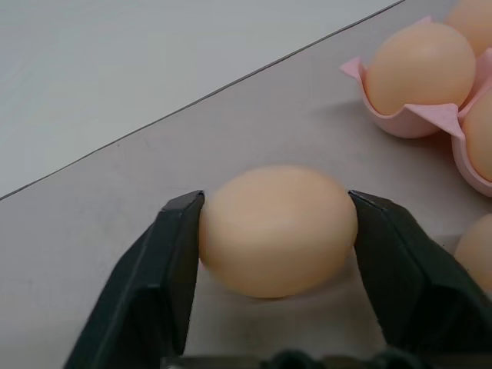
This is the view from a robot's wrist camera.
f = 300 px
[request] Depth reading at the loose egg located at (277, 229) in cm?
[reply] 8.0
[request] How wide is the loose egg located at (277, 229), so I know how far to open the claw in cm?
[reply] 4.6
